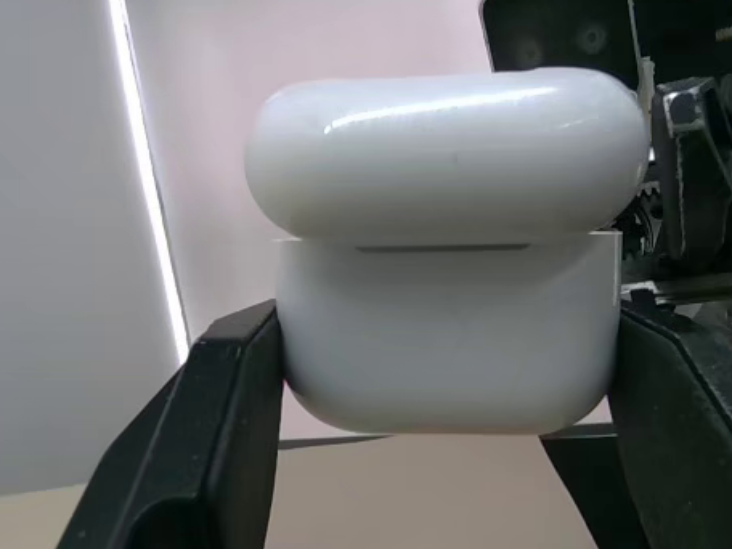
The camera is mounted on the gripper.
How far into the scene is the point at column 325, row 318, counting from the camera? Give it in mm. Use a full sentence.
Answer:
The point at column 325, row 318 appears at a camera distance of 92 millimeters.
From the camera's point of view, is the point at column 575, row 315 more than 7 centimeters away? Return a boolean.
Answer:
True
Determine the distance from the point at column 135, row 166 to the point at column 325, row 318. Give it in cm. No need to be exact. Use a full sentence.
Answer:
The distance from the point at column 135, row 166 to the point at column 325, row 318 is 113 centimeters.
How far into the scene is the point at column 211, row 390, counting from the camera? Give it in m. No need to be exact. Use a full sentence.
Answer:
Measured from the camera, the point at column 211, row 390 is 0.07 meters away.
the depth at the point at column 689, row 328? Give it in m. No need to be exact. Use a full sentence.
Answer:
The estimated depth of the point at column 689, row 328 from the camera is 0.08 meters.
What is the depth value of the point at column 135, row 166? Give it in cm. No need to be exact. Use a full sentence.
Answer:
The estimated depth of the point at column 135, row 166 from the camera is 113 centimeters.
